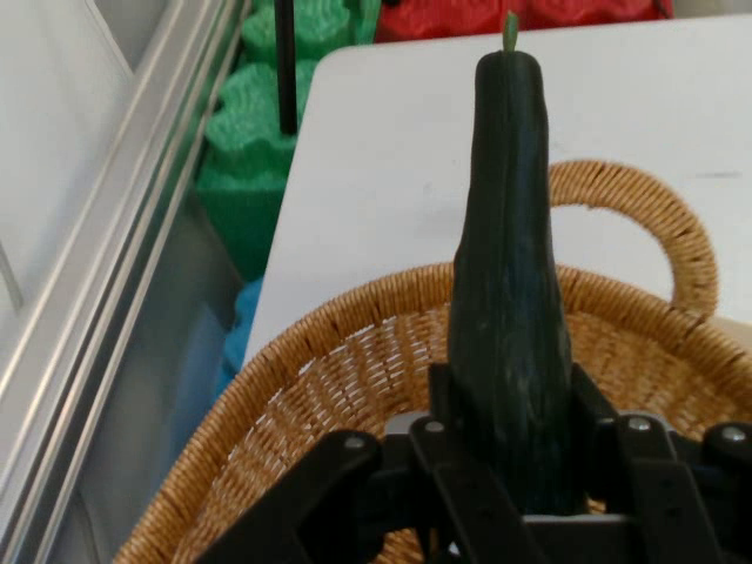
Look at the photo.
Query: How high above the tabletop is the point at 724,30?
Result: 0.0cm.
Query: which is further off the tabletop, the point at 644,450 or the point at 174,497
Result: The point at 644,450.
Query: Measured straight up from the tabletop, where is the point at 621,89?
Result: 0.0cm.
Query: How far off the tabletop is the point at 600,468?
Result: 22.3cm.
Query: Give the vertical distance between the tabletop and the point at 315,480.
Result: 25.6cm.
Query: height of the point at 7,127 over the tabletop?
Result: 7.9cm.
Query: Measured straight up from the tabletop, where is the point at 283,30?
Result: 4.8cm.
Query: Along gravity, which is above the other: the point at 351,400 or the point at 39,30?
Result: The point at 39,30.
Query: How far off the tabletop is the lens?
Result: 36.9cm.
